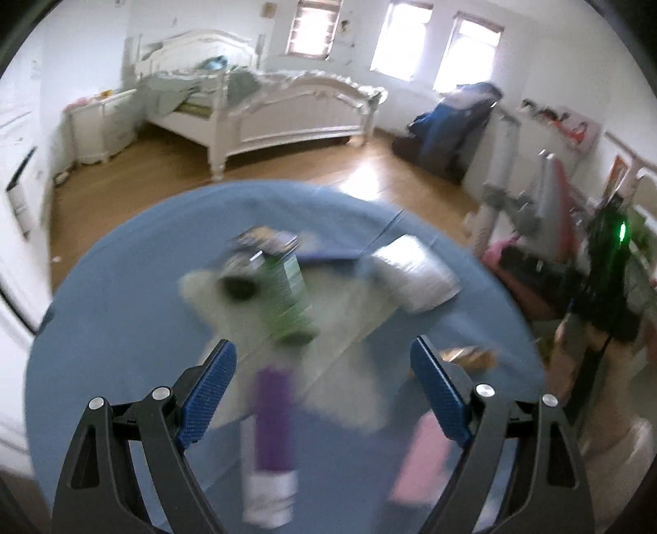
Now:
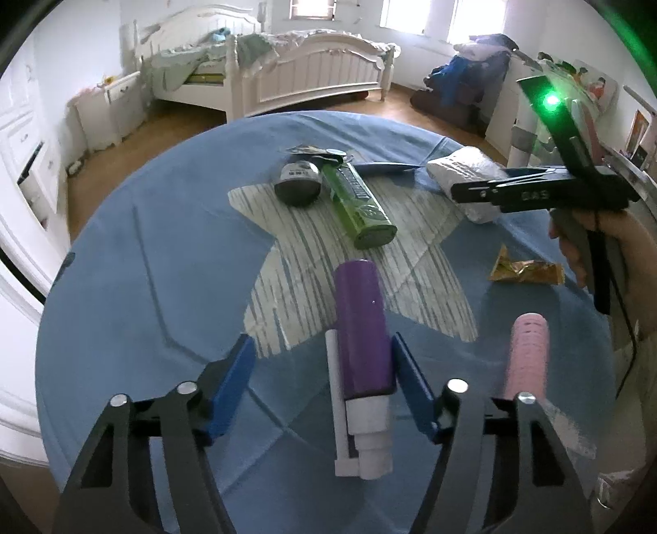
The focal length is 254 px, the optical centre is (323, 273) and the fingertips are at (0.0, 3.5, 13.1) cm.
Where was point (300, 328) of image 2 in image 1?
[227, 412]
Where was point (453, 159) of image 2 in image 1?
[394, 254]
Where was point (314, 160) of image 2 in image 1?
[256, 254]
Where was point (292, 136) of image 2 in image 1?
[247, 216]
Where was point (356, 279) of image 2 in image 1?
[270, 387]
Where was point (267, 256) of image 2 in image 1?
[208, 345]
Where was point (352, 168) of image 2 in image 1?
[290, 265]
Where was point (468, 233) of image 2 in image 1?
[400, 323]
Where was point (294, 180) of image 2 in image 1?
[234, 277]
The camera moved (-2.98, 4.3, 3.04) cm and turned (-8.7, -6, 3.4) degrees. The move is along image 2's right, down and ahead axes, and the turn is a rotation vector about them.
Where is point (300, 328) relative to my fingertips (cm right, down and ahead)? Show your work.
In image 1: (227, 412)
Lens distortion: too large to triangulate
Estimated depth ≈ 12.9 cm
Right of the camera = (x − centre x) × depth ÷ focal length = (300 − 323) × 12.9 ÷ 254 = -1.2 cm
Down from the camera = (y − centre y) × depth ÷ focal length = (328 − 273) × 12.9 ÷ 254 = 2.8 cm
From the fingertips = (right, down, depth) − fingertips = (-1.2, 2.8, 12.9) − (0.0, 3.5, 13.1) = (-1.2, -0.7, -0.2) cm
Would the fingertips close on that exact spot? yes
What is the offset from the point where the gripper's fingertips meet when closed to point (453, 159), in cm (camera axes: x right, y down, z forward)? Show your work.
In image 1: (394, 254)
Lens distortion: too large to triangulate
Estimated depth ≈ 20.0 cm
Right of the camera ≈ 12.4 cm
Down from the camera ≈ -10.8 cm
From the fingertips = (right, down, depth) − fingertips = (12.4, -10.8, 20.0) − (0.0, 3.5, 13.1) = (12.4, -14.3, 6.9) cm
Would the fingertips close on that exact spot? no
